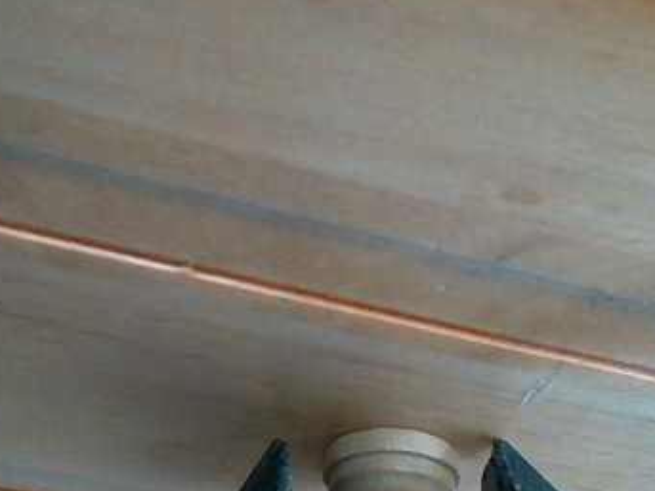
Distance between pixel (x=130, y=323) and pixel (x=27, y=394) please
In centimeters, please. About 2.3 cm apart.
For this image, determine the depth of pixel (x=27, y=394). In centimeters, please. Roughly 9.2 cm.
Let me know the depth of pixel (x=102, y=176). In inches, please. 2.5 in.
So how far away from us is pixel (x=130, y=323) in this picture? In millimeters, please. I'd say 79 mm.
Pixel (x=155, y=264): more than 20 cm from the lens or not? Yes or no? no
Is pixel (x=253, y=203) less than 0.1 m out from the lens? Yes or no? yes
